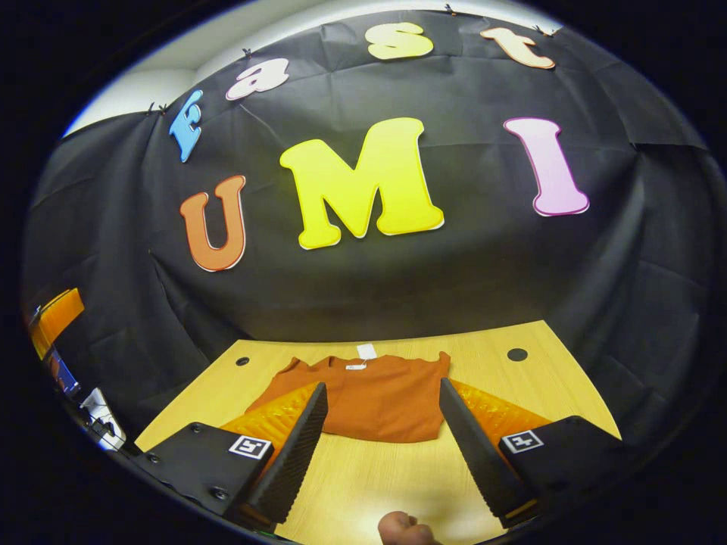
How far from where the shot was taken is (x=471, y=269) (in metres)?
0.563

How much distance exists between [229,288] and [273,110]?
25.27 inches

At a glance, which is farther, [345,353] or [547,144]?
[345,353]

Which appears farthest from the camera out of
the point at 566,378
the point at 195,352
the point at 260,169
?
the point at 195,352

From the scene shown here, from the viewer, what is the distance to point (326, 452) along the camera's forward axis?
334 mm

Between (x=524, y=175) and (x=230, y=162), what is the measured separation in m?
0.810

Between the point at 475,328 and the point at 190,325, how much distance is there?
3.746 ft

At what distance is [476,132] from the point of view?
441 mm

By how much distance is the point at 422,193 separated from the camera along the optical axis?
0.516 metres

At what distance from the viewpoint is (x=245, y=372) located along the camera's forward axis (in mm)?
641

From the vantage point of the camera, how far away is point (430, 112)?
44.7 centimetres

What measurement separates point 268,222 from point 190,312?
66.7cm

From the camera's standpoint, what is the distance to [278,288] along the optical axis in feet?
2.256

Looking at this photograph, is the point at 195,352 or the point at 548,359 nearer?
the point at 548,359

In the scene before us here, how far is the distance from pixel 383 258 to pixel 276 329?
0.491m

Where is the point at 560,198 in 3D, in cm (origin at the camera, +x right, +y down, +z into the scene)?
(48.0, -21.4, 42.6)

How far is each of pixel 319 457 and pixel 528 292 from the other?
26.82 inches

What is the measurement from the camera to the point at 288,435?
0.079 meters

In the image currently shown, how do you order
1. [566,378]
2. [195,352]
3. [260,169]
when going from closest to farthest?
[566,378], [260,169], [195,352]

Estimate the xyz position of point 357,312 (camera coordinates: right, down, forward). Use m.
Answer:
(-0.019, 0.129, 0.685)

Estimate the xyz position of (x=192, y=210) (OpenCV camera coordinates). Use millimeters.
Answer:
(-597, -247, 666)

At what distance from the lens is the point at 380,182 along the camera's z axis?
52.6 centimetres
